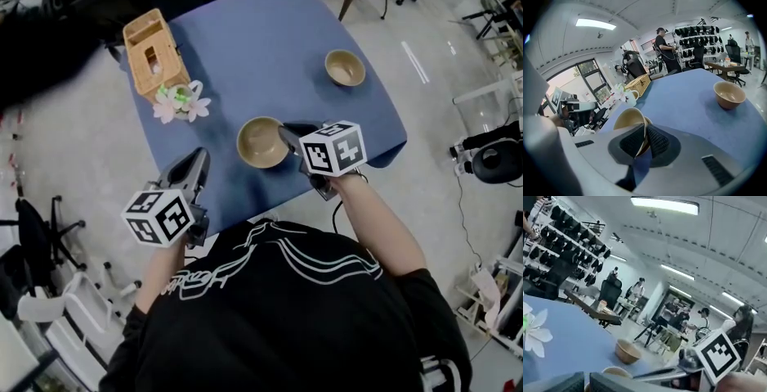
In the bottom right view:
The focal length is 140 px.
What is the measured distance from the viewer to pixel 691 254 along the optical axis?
3.900 metres

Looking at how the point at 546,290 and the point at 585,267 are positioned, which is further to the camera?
the point at 585,267

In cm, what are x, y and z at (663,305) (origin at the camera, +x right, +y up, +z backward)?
(70.5, -44.8, -561.5)

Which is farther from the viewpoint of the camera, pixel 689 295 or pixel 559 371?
pixel 689 295

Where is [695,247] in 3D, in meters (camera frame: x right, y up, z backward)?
(1.301, 1.125, -3.593)

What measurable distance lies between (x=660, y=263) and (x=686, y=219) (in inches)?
96.66

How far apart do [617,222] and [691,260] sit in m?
2.514

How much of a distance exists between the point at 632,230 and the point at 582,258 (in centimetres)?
198.9

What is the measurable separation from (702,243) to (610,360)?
362.7 cm

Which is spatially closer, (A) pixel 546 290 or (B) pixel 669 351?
(A) pixel 546 290

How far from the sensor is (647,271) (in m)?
5.297

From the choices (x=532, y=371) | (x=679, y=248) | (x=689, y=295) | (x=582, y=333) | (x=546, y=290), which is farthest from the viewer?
(x=689, y=295)

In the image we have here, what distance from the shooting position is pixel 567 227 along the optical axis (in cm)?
229.7

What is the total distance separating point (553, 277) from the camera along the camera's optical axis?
1.650 m

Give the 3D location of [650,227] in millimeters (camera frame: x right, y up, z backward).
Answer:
(240, 1826, -3852)

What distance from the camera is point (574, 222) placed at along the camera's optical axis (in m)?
2.343

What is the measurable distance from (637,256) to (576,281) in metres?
2.695

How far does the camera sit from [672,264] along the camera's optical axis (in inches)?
204.02

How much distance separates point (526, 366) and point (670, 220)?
11.585 feet

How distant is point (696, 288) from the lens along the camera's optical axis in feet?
18.228

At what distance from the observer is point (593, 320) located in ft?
2.246

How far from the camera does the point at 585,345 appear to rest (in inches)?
15.89

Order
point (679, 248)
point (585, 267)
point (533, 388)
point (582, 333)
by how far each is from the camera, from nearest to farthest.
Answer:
point (533, 388) → point (582, 333) → point (585, 267) → point (679, 248)
